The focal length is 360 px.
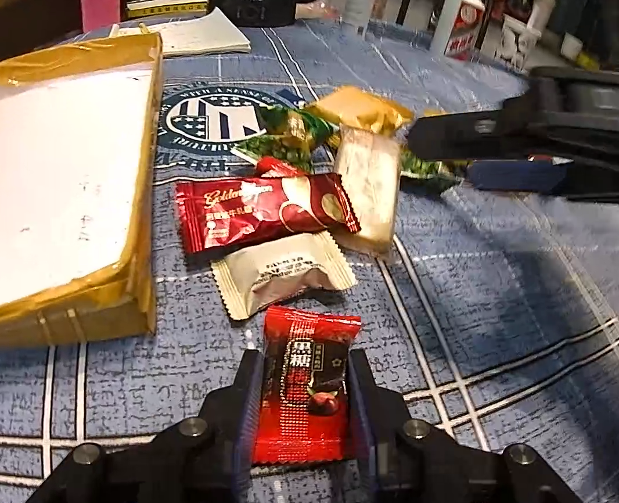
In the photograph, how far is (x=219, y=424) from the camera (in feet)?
0.258

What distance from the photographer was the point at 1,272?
12.6cm

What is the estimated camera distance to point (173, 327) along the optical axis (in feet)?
0.435

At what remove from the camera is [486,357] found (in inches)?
5.90

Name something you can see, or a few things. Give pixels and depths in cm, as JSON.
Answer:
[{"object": "yellow-edged tray", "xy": [143, 213], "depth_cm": 12.3}, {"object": "blue checked tablecloth", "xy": [508, 307], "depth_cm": 17.5}, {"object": "small red candy packet", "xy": [305, 383], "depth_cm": 11.6}]

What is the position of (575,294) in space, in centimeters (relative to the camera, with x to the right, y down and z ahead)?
(18.4, 2.6, 19.6)

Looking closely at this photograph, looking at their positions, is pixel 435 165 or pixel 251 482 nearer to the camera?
pixel 251 482

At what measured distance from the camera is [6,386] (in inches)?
3.77

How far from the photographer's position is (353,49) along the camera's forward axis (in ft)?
1.529

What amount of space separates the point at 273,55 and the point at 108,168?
0.279 metres

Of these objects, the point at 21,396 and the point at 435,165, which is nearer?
the point at 21,396

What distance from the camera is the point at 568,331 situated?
0.562ft

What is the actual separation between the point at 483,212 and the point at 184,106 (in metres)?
0.242

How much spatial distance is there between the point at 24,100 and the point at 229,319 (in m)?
0.324

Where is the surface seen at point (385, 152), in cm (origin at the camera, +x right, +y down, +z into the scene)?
(4.6, -6.0, 20.8)

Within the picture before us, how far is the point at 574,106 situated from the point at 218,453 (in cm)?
12.8

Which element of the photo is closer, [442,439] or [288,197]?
[442,439]

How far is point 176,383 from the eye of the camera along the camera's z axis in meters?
0.117
